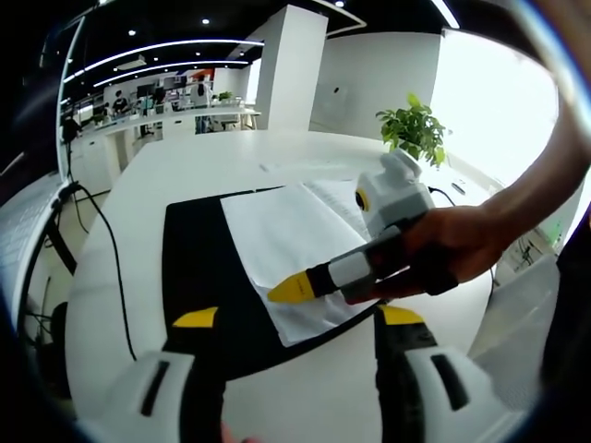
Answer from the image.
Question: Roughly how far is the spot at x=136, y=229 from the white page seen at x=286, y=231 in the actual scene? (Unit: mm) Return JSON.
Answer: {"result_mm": 269}

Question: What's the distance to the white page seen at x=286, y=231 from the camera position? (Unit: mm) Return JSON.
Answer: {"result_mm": 304}

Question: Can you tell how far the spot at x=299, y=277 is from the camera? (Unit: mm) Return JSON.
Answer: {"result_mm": 174}

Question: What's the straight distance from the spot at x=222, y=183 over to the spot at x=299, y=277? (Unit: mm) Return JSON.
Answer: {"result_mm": 330}

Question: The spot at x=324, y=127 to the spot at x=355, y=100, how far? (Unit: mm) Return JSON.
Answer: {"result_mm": 847}

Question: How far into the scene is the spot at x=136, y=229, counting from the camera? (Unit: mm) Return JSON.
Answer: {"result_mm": 252}

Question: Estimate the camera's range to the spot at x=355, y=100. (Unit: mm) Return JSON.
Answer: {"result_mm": 2620}

